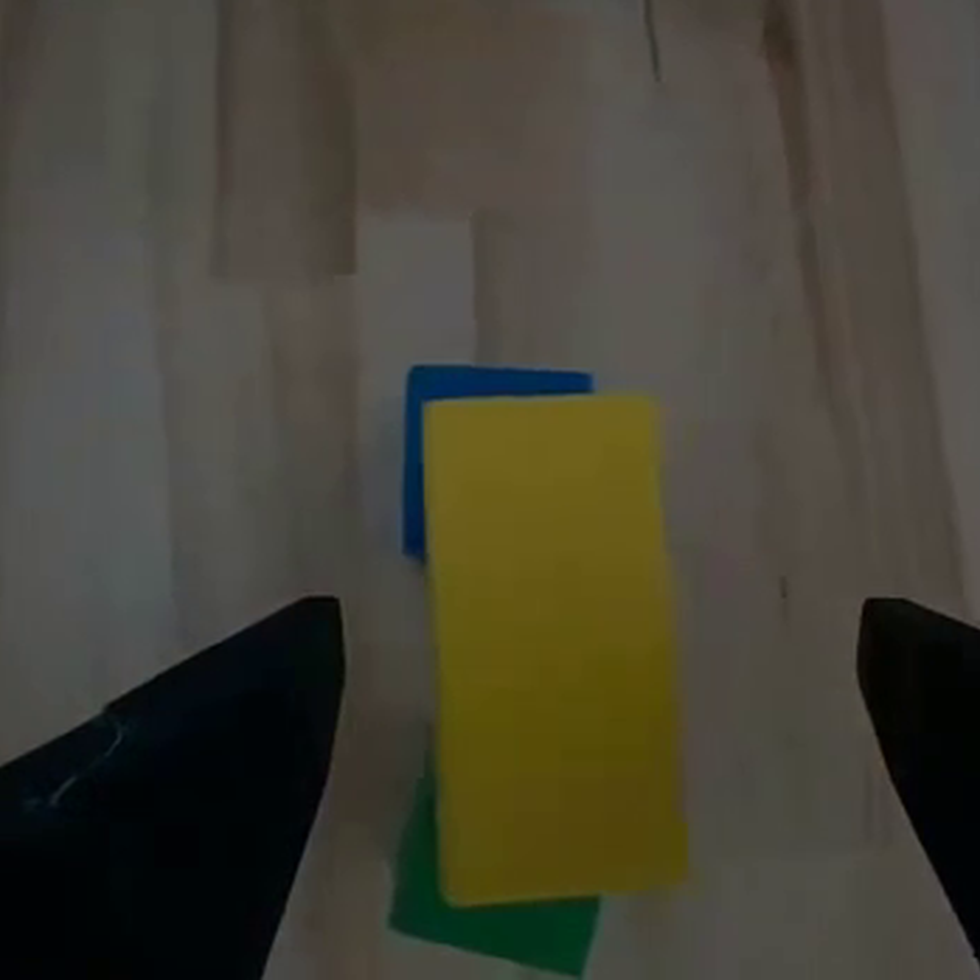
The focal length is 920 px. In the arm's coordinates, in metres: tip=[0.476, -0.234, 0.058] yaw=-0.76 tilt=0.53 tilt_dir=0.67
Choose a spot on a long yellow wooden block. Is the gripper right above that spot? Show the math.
Long yellow wooden block: at (551, 644)
Going straight down, the gripper lands at: (604, 633)
Error right in the picture ~ -0.006 m
Error up in the picture ~ -0.001 m
Picture right, in the arm's axes = (cos(yaw), sin(yaw)) = (cos(-0.76), sin(-0.76)) = (0.725, -0.689)
Picture up, in the arm's axes = (-sin(yaw), cos(yaw)) = (0.689, 0.725)
Move = error right * picture right + error up * picture up = -0.006 * (0.725, -0.689) + (-0.001) * (0.689, 0.725) = (-0.005, 0.003) m
Goal = tip + move = (0.476, -0.234) + (-0.005, 0.003) = (0.471, -0.231) m
Length of the move = sqrt((-0.005)**2 + 0.003**2) = 0.006 m
Lined up (within 0.02 m)? 0.006 < 0.02, so yes
